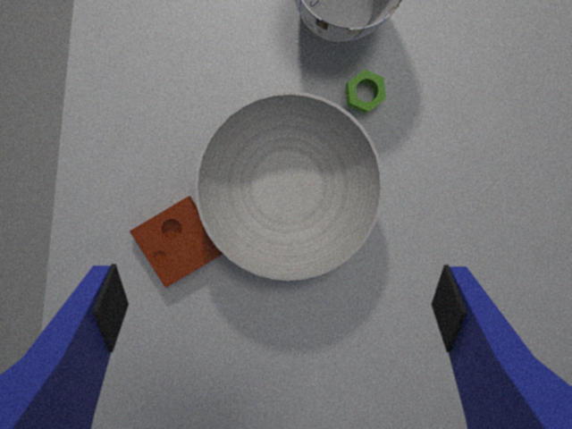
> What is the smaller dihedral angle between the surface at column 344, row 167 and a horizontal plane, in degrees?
44°.
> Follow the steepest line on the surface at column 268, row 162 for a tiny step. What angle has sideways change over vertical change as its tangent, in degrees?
89°.
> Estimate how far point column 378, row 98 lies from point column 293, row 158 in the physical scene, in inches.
4.4 in.
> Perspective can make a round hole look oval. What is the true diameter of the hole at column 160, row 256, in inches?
0.5 in.
